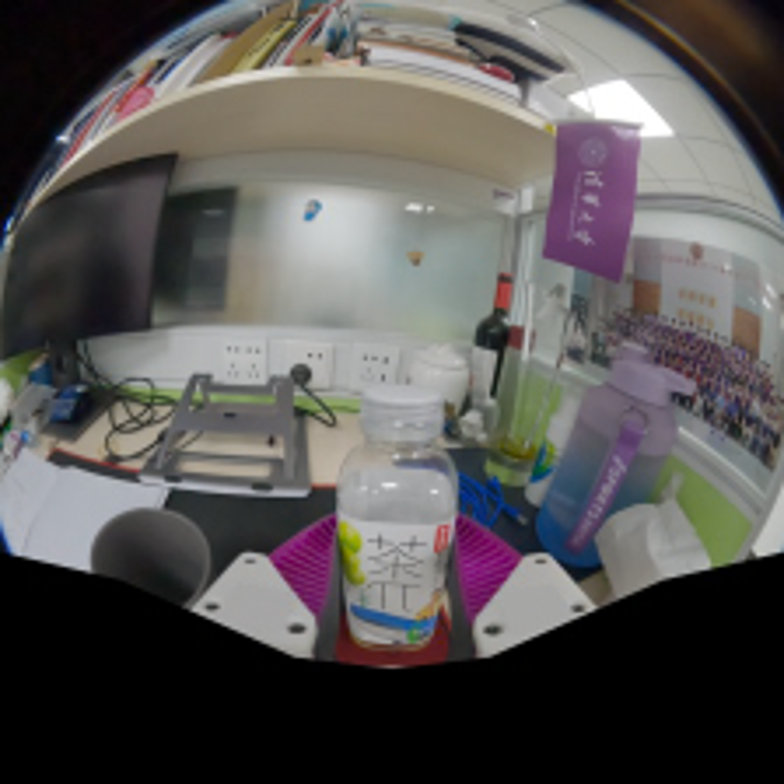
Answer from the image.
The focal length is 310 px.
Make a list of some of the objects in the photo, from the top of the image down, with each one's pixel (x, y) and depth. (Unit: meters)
wine bottle: [491, 334]; 0.494 m
white ceramic jar: [442, 369]; 0.450 m
gray laptop stand: [278, 421]; 0.387 m
purple water bottle: [624, 428]; 0.180 m
blue cable: [488, 502]; 0.343 m

